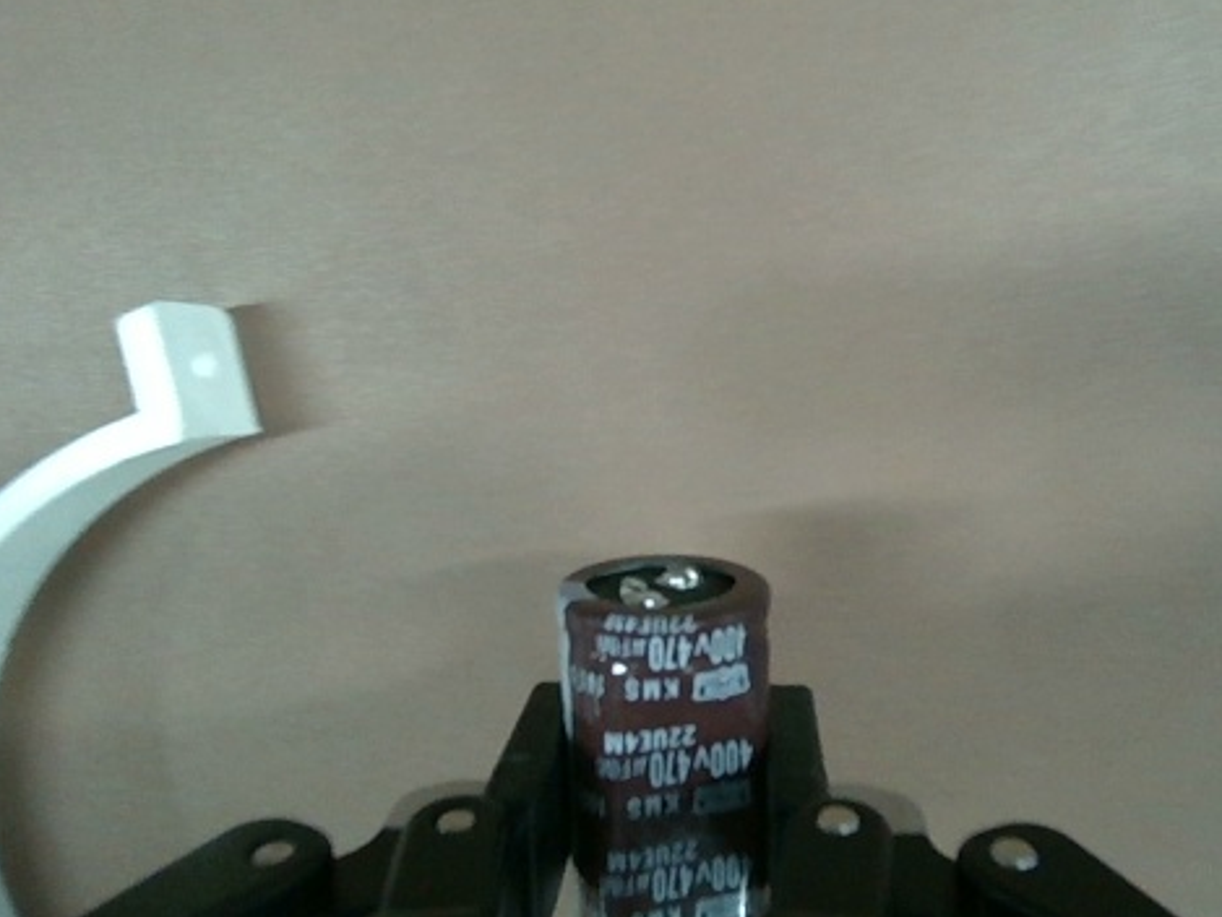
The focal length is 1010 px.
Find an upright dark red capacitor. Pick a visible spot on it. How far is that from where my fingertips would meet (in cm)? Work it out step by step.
Where the fingertips would meet: pixel (669, 778), depth ≈ 16.4 cm
Upright dark red capacitor: pixel (665, 686), depth ≈ 12.8 cm
Forward = object depth − fingertip depth = 12.8 − 16.4 = -3.6 cm
Right of the fingertips ≈ 0.2 cm
Down from the fingertips ≈ -2.6 cm
Total distance = √(forward² + right² + down²) = √((-3.6)² + 0.2² + (-2.6)²) = 4.4 cm
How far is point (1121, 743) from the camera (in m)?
0.203
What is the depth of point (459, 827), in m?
0.117
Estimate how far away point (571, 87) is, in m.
0.193
